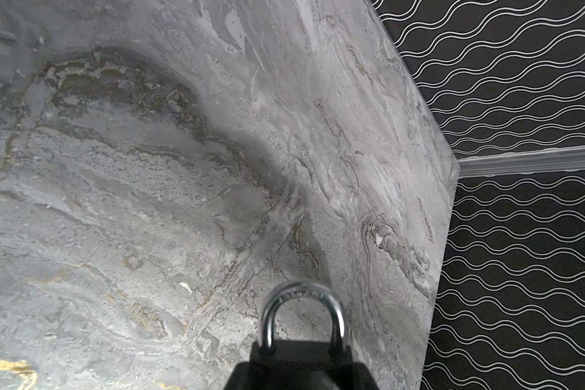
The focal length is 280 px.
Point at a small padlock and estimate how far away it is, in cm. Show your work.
Location: (300, 371)
Edges: (251, 363), (351, 363)
Size in pixels = 351 - 251 = 100 px
Real size ~ 3.1 cm
Distance from the camera = focal length * real size / size in pixels = 280 * 3.1 / 100 = 8.7 cm
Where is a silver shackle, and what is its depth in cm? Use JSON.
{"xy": [294, 289], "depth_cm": 8.6}
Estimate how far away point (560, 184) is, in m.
0.634
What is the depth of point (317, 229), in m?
0.382
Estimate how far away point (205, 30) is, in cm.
26.9
